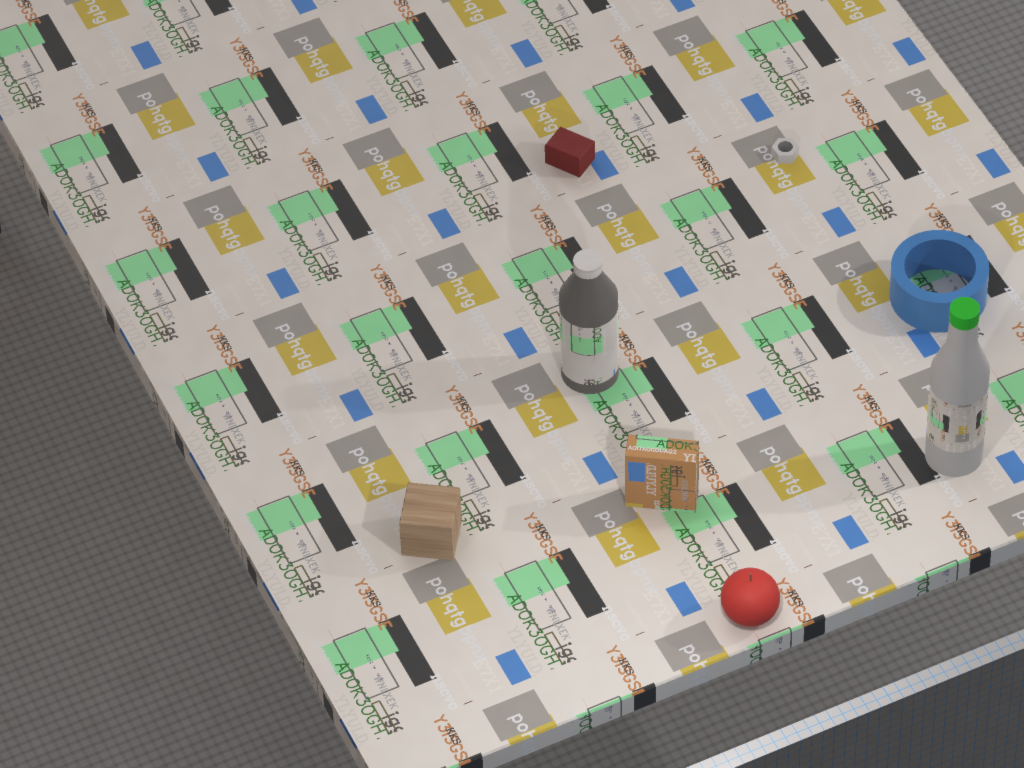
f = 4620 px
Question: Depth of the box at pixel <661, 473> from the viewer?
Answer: Approximately 4.70 metres.

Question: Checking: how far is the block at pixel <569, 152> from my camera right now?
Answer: Approximately 5.03 metres.

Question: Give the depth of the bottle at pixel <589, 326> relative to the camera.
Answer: Approximately 4.77 metres.

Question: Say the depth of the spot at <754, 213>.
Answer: Approximately 5.01 metres.

